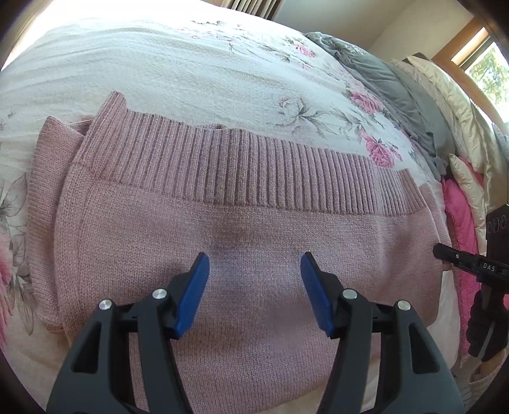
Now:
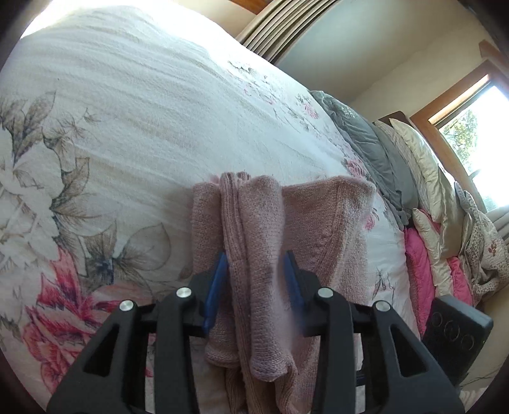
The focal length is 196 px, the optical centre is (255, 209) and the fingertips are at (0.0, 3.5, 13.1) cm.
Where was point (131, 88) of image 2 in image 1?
[45, 77]
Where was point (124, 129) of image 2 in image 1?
[27, 110]
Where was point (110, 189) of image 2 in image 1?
[6, 157]
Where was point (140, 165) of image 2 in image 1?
[25, 132]
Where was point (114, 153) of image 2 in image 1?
[14, 131]
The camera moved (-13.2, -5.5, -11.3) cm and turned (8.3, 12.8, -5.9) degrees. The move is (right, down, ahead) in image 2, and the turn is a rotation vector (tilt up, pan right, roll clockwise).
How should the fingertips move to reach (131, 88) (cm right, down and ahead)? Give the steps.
Match in image 1: (45, 77)
Lens distortion: too large to triangulate
Depth ≈ 16.1 cm
Right of the camera ≈ -14.4 cm
Down from the camera ≈ -14.0 cm
From the fingertips = (right, down, depth) − fingertips = (-14.4, -14.0, 16.1) − (0.0, 3.5, 13.1) = (-14.4, -17.5, 3.0) cm
Would closing now pinch that exact spot? no
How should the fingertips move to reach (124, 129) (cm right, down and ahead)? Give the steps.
Match in image 1: (27, 110)
Lens distortion: too large to triangulate
Depth ≈ 14.2 cm
Right of the camera ≈ -12.3 cm
Down from the camera ≈ -7.4 cm
From the fingertips = (right, down, depth) − fingertips = (-12.3, -7.4, 14.2) − (0.0, 3.5, 13.1) = (-12.3, -10.9, 1.1) cm
Would closing now pinch that exact spot? no
